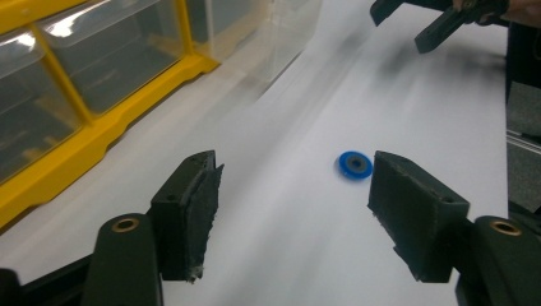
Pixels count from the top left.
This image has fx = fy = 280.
1. Next: pixel (78, 82) or pixel (426, 139), which is closer to the camera? Answer in a sentence.
Of pixel (78, 82) and pixel (426, 139), the one in front from the camera's view is pixel (78, 82).
2. From where the camera is, is the blue disc at (354, 166) the more distant one compared to pixel (236, 102)?
No.
3. What's the depth of pixel (125, 133) in this frame, in millimeters? Tell me briefly.
Judging by eye, pixel (125, 133) is 254 mm from the camera.
4. Tell me the distance from the viewpoint to pixel (239, 149). Measure in millimeters. Tell me briefly.
The depth of pixel (239, 149) is 249 mm.
5. Given 400 mm, is pixel (334, 171) nearer the camera than that?
Yes.
6. What's the camera depth reading for pixel (31, 203), in millimeters? Tell me briefly.
The depth of pixel (31, 203) is 196 mm.
